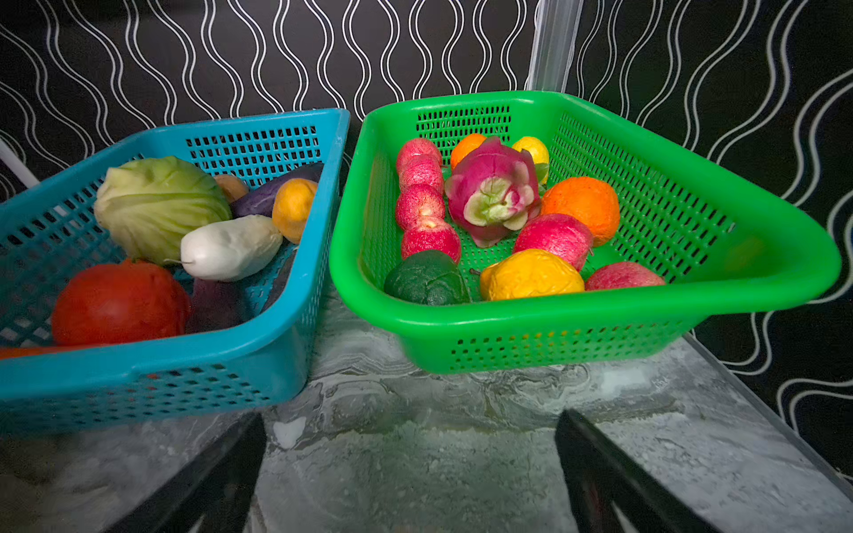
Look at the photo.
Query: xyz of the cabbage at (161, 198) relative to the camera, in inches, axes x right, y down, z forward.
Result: -8.6, -1.9, 10.2
